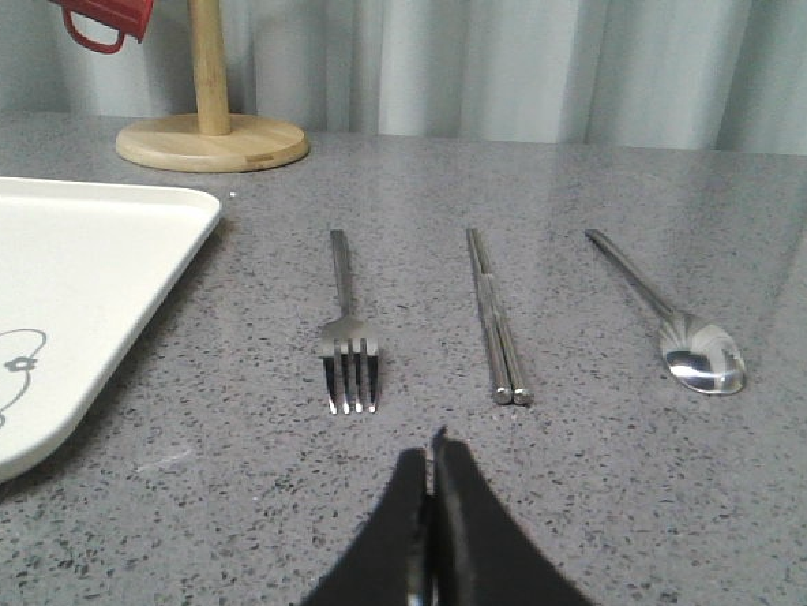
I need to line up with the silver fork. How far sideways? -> 3.5 centimetres to the left
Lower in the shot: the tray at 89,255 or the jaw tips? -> the jaw tips
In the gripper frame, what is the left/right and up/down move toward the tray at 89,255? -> 18.1 centimetres to the left / 2.7 centimetres down
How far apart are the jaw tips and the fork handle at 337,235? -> about 30.3 centimetres
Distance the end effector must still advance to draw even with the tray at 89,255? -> about 24.5 centimetres
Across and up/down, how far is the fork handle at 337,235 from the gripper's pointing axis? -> 5.7 centimetres to the left / 2.8 centimetres down
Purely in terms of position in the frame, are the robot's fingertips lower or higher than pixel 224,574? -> higher
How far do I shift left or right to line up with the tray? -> 18.1 centimetres to the left
